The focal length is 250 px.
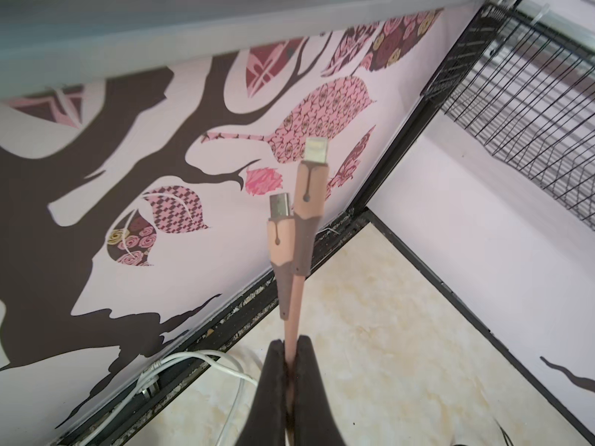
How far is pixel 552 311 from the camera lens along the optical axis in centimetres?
48.3

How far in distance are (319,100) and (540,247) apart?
47.8cm

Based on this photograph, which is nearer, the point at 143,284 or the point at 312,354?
the point at 312,354

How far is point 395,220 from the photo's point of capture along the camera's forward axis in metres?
0.625

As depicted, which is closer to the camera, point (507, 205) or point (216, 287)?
point (216, 287)

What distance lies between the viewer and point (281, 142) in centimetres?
22.7

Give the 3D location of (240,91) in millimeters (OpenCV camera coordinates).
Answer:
(-36, -77, 151)

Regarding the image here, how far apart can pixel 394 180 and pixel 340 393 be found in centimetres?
41.4

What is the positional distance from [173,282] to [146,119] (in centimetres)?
20.3

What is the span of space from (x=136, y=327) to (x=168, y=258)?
124 mm

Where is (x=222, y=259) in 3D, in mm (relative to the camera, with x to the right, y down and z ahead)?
(-101, 45, 332)

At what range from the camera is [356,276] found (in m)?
0.541

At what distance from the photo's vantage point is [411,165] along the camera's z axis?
532 mm

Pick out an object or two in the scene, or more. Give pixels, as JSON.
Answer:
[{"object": "thin pink cable", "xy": [294, 310]}]

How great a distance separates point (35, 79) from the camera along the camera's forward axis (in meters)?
0.060

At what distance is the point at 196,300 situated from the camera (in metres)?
0.375

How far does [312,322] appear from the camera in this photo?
469mm
